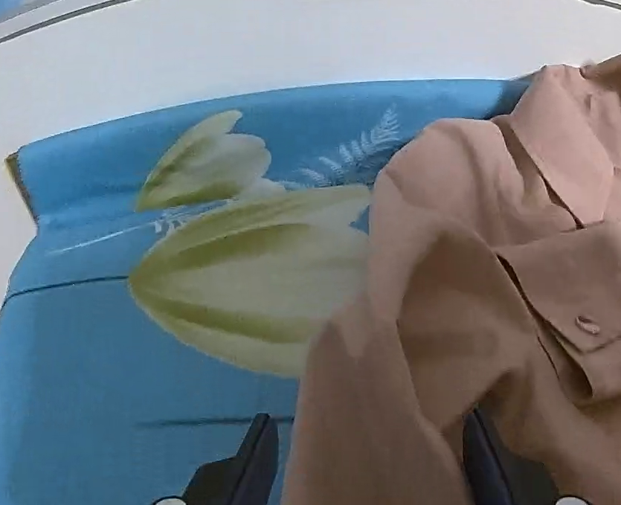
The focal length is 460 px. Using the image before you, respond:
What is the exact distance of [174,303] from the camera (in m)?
0.253

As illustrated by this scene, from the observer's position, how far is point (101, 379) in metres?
0.220

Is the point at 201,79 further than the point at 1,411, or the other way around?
the point at 201,79

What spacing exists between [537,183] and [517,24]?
0.145 meters

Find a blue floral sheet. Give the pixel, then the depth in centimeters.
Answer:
(107, 391), 21.5 centimeters

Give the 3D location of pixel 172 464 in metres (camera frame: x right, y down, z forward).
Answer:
(-0.065, 0.093, 0.187)

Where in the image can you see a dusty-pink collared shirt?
(590,257)

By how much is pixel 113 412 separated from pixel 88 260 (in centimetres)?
11.7

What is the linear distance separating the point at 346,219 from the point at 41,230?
0.264 meters

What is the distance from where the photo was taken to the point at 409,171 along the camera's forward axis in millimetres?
281

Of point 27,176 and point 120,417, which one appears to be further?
point 27,176

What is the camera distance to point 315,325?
0.780 feet

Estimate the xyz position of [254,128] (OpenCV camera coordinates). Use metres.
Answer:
(-0.043, -0.094, 0.340)

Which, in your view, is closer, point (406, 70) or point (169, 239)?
point (169, 239)

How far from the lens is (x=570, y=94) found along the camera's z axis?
32.7 cm

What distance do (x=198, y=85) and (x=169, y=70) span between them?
2.5 centimetres

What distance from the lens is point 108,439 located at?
0.196 metres

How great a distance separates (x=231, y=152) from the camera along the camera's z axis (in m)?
0.348

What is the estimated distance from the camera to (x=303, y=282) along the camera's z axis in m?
0.259
